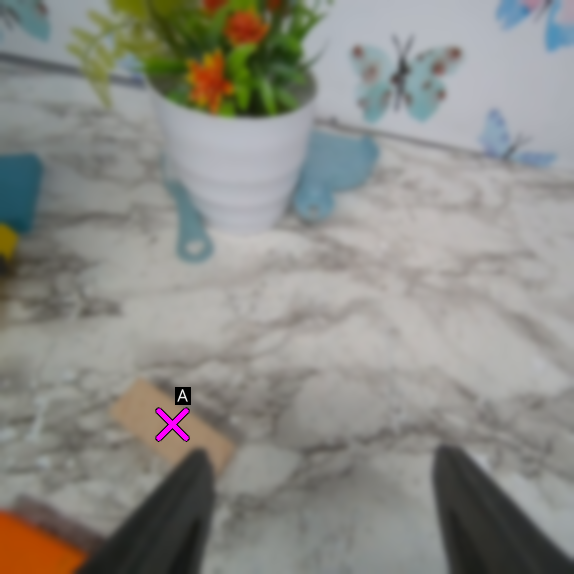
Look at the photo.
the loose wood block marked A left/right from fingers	3.4 inches to the left
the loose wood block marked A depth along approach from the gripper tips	2.9 inches
